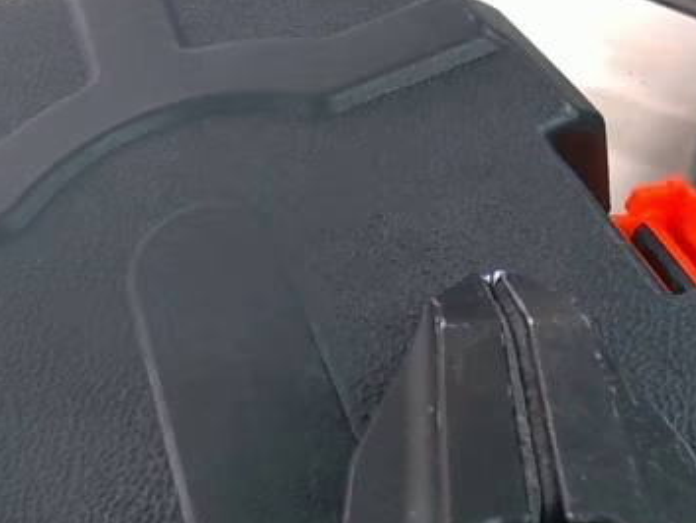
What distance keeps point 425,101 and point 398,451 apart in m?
0.08

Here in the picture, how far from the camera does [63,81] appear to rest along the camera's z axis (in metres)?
0.15

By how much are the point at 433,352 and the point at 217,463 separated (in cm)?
3.6

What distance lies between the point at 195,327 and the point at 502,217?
0.152 feet

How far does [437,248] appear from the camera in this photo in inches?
4.38

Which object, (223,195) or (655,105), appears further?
(655,105)

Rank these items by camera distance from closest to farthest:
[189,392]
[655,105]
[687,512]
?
[687,512] → [189,392] → [655,105]

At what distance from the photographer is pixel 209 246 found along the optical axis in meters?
0.12

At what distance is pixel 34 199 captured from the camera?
0.13m

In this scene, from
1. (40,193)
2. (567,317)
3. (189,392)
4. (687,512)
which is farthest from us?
(40,193)

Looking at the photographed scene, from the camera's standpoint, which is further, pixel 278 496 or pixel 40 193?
pixel 40 193

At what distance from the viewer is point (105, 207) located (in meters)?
0.13

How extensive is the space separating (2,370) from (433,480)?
7.4 cm

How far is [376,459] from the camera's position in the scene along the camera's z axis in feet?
0.22

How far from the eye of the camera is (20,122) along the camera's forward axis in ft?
0.47

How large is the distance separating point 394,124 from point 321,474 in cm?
6.0

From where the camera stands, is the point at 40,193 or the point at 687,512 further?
the point at 40,193

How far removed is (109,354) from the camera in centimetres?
11.0

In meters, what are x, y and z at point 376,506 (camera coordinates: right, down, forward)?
(0.002, 0.020, 0.062)

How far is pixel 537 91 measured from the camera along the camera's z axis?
0.421ft

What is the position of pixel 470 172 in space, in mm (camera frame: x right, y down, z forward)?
(19, -14, 119)

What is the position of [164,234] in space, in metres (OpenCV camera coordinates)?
(-0.027, -0.004, 0.121)
